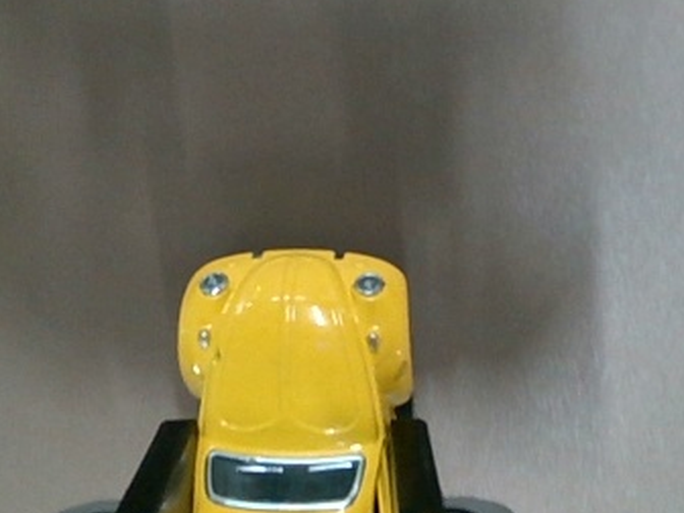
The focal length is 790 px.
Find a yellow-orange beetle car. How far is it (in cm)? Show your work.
Position in the image: (294, 338)
Edge pixels: (198, 452), (389, 452)
Apparent size = 389 − 198 = 191 px
Real size ≈ 3.2 cm
Distance from the camera = focal length × real size / apparent size = 790 × 3.2 / 191 = 13.2 cm
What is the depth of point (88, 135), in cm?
17.1
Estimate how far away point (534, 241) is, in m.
0.164
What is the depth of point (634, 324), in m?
0.163
